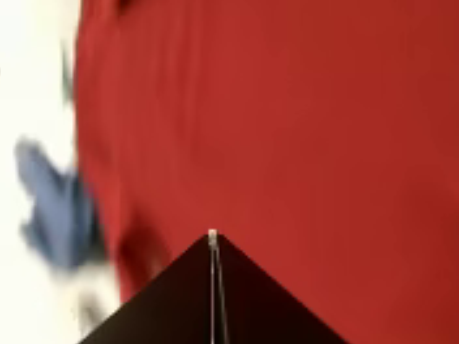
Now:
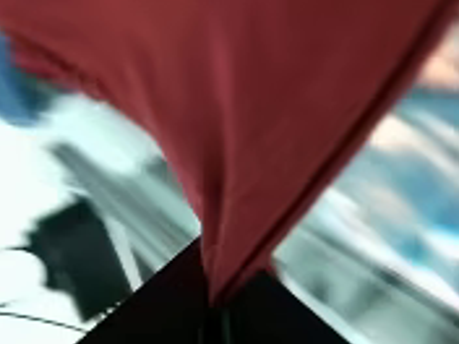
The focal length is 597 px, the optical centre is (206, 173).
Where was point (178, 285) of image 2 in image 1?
on the gripper
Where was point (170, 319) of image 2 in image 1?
on the gripper
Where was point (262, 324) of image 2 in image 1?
on the gripper
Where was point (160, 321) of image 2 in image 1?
on the gripper
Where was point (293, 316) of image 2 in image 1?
on the gripper
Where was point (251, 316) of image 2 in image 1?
on the gripper
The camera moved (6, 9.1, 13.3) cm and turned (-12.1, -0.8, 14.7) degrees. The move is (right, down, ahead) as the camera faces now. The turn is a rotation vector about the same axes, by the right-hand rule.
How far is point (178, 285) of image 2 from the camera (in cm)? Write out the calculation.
Match in image 1: it moves with the camera, so can't triangulate
Estimated depth: about 15.5 cm
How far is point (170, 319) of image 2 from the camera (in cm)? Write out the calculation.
Match in image 1: it moves with the camera, so can't triangulate
Estimated depth: about 13.6 cm
